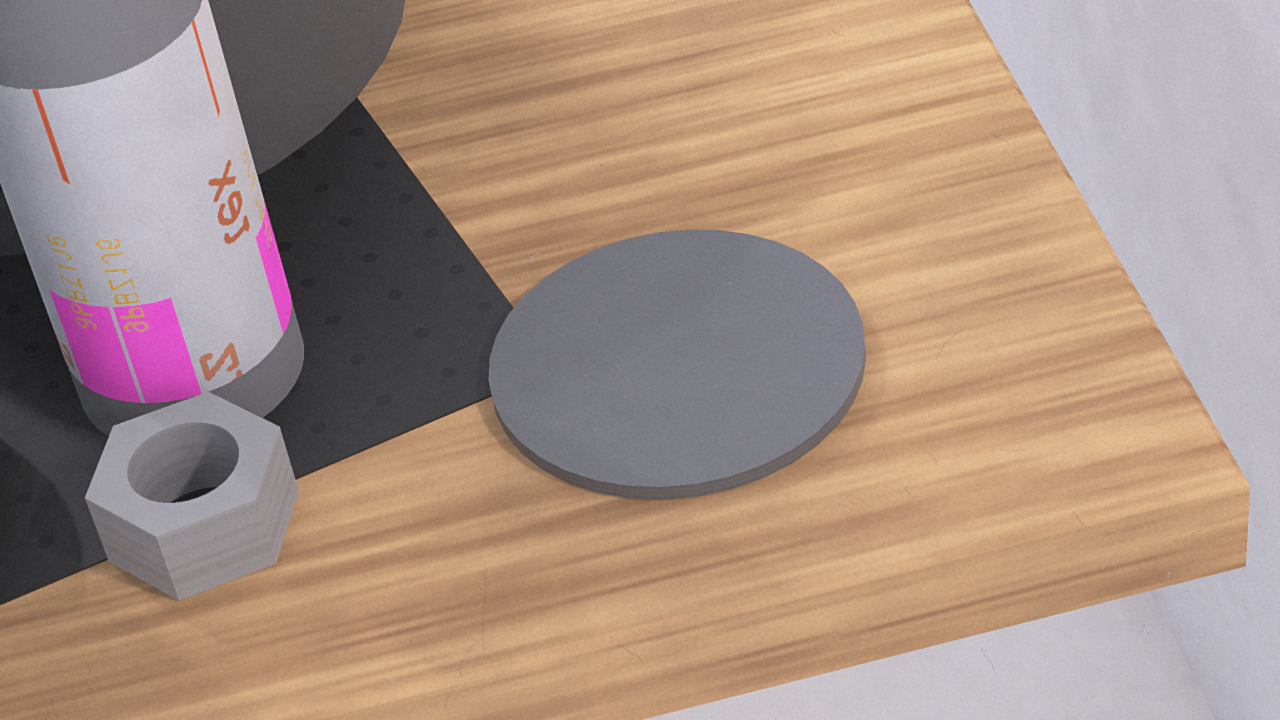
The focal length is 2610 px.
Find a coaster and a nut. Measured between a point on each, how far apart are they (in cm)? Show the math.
Coaster: at (677, 364), depth ≈ 59.5 cm
Nut: at (182, 466), depth ≈ 58.4 cm
Offset in the image plane ≈ 11.3 cm
Depth offset = 59.5 - 58.4 = 1.1 cm
Distance = sqrt(offset in the image plane^2 + depth offset^2) = sqrt(11.3^2 + 1.1^2) = 11.4 cm
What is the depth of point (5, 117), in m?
0.541
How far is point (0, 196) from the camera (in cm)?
64.7
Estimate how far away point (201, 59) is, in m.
0.548
